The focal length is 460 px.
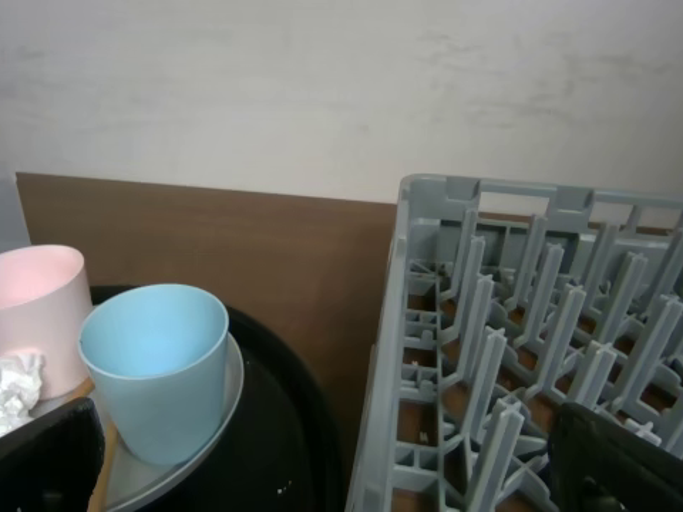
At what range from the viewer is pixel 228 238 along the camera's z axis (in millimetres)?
528

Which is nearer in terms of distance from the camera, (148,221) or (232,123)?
(148,221)

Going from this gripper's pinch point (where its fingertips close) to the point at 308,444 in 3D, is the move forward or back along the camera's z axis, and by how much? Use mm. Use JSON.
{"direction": "forward", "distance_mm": 183}

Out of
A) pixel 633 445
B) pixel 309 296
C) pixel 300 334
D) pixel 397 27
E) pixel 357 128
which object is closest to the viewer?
pixel 633 445

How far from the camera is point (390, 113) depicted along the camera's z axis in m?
0.57

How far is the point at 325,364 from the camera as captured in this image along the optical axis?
354 millimetres

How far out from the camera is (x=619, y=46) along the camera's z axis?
20.02 inches

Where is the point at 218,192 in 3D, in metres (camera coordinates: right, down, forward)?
(-0.174, -0.089, 0.644)

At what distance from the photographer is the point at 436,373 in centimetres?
32.0

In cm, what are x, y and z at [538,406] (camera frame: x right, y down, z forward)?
(12.8, 9.8, 30.7)

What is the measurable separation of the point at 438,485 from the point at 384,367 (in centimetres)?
9.0

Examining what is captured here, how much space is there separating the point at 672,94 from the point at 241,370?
0.55m

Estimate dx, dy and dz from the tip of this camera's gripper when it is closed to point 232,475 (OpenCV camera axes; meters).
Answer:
(-0.058, 0.092, 0.167)

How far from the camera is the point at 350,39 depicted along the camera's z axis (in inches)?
21.22

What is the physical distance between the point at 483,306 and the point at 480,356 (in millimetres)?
50

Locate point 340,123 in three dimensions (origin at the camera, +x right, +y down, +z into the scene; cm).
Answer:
(-0.2, -16.9, 58.8)

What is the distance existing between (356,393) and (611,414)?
0.552 ft

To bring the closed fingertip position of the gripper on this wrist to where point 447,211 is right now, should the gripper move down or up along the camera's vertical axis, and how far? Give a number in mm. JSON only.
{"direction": "up", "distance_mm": 76}

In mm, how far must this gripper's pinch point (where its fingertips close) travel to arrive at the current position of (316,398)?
205

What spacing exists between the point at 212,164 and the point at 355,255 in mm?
269

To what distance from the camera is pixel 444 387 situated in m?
0.31

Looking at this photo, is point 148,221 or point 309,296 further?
point 148,221

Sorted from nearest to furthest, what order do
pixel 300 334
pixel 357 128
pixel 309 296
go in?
pixel 300 334 < pixel 309 296 < pixel 357 128

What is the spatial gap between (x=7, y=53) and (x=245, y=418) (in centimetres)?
62.7

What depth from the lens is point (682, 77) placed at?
515mm

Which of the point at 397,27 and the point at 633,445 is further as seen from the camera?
the point at 397,27

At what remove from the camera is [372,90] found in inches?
22.19
